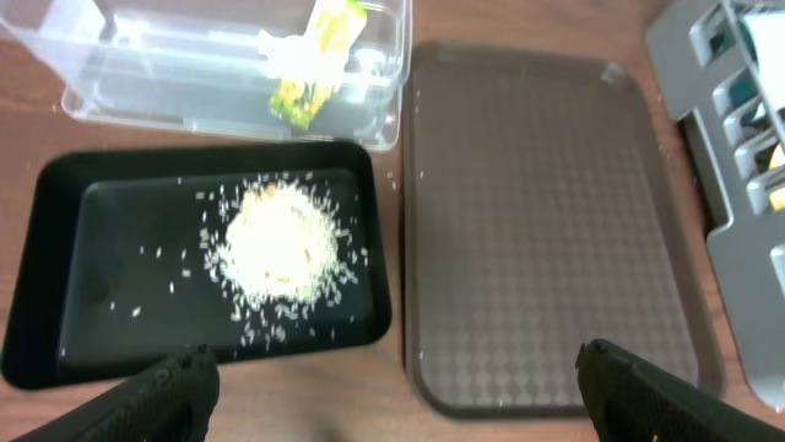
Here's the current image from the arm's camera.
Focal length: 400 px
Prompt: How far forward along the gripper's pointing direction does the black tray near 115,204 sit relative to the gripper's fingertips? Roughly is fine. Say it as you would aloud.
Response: two hundred fifty-four millimetres

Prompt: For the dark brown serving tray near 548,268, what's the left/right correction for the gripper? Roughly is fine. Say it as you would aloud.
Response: right one hundred fifty-two millimetres

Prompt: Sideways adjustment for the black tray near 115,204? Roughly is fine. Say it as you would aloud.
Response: left two hundred fifty-one millimetres

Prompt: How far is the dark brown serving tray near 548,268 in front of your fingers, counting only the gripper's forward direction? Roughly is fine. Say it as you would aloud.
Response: two hundred sixty-three millimetres

